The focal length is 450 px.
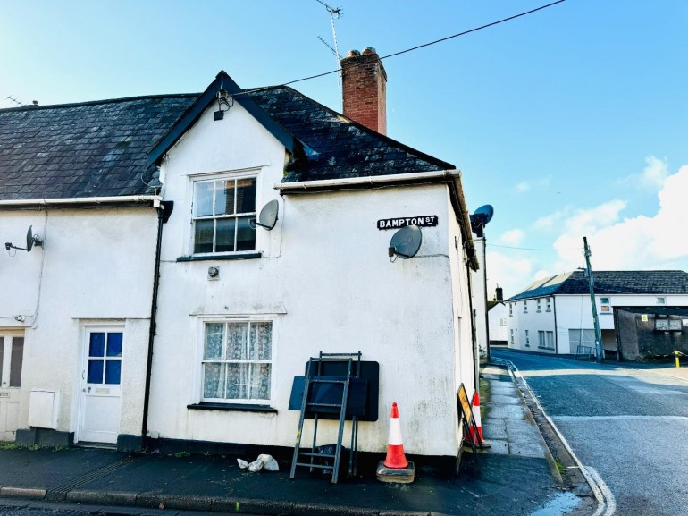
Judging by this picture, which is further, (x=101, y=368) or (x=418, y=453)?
(x=101, y=368)

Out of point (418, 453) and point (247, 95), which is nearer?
point (418, 453)

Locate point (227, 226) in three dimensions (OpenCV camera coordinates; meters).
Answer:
(-2.12, -0.57, 8.26)

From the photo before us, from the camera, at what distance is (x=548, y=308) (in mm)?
43781

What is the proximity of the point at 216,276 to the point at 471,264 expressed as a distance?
8.46m

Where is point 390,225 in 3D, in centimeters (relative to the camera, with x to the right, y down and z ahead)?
(75, -52, 731)

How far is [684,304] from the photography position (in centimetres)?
3797

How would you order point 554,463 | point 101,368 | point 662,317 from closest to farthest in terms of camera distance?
point 554,463
point 101,368
point 662,317

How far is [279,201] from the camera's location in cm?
791

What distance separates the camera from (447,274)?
6.99 metres

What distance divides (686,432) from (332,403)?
780 centimetres

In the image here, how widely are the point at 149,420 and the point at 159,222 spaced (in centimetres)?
351

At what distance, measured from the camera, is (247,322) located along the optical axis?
785 centimetres

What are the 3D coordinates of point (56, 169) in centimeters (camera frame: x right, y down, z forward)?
(-625, -192, 989)

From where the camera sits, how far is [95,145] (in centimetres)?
1052

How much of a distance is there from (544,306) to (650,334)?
15862mm

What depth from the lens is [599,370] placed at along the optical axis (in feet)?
79.1

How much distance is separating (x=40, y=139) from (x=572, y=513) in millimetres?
13105

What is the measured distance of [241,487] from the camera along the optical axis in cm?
608

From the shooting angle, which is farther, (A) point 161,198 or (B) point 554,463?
(A) point 161,198

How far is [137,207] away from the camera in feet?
27.9

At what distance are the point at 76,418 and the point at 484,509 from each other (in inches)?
280

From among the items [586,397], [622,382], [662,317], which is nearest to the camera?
[586,397]
